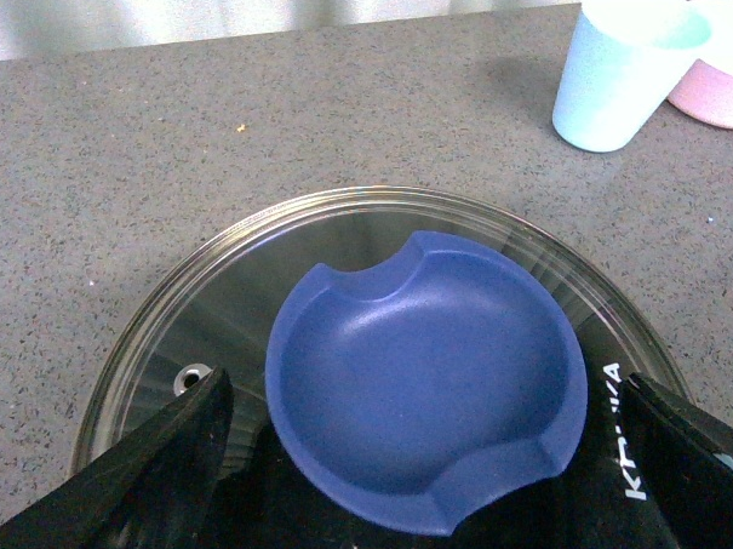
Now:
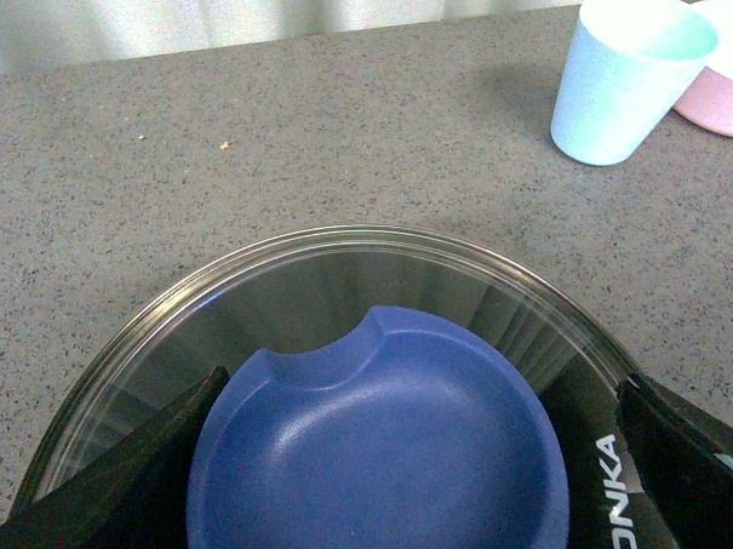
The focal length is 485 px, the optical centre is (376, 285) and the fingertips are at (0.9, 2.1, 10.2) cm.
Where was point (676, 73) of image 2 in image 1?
[672, 62]
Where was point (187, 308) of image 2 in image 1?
[217, 265]
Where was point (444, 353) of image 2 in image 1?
[479, 271]
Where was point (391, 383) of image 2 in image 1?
[433, 296]
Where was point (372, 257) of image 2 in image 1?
[390, 216]
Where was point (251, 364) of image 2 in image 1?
[308, 275]
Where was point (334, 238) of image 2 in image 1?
[359, 198]
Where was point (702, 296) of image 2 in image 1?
[694, 272]
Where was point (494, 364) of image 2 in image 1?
[524, 281]
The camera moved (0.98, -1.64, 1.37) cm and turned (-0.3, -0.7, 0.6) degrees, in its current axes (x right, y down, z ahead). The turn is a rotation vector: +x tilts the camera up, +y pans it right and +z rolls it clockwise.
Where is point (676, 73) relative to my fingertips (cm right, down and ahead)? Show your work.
Match in image 1: (672, 62)
Lens distortion: small
With the camera's turn undone = (672, 62) rotated by (0.3, 0.7, -0.6) degrees = (679, 54)
Disparity in y = 54 - 73 = -19 px
Pixels from centre = 54 - 285 = -231 px
Depth = (focal length · move down - pixels from centre · move ahead) / disparity = (485 · (-1.64) - (-231) · 1.37) / (-19) = (-795.4 - (-316.47)) / (-19) = -478.93 / (-19) = 25.2 cm
Right of the camera ≈ 15.8 cm
Down from the camera ≈ -11.2 cm
From the fingertips = (right, down, depth) - fingertips = (15.8, -11.2, 25.2) - (0.9, 2.1, 10.2) = (14.9, -13.3, 15.0) cm
Between the fingers? no
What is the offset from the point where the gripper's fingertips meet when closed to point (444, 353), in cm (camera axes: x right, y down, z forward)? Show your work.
Match in image 1: (479, 271)
Lens distortion: small
With the camera's turn undone = (479, 271) rotated by (0.3, 0.7, -0.6) degrees = (485, 267)
Disparity in y = 267 - 353 = -86 px
Pixels from centre = 267 - 285 = -18 px
Depth = (focal length · move down - pixels from centre · move ahead) / disparity = (485 · (-1.64) - (-18) · 1.37) / (-86) = (-795.4 - (-24.66)) / (-86) = -770.74 / (-86) = 9.0 cm
Right of the camera = (x - centre x) · depth / focal length = (444 - 376) · 9.0 / 485 = 1.3 cm
Down from the camera = (y - centre y) · depth / focal length = (353 - 285) · 9.0 / 485 = 1.3 cm
From the fingertips = (right, down, depth) - fingertips = (1.3, 1.3, 9.0) - (0.9, 2.1, 10.2) = (0.4, -0.8, -1.2) cm
Between the fingers? maybe
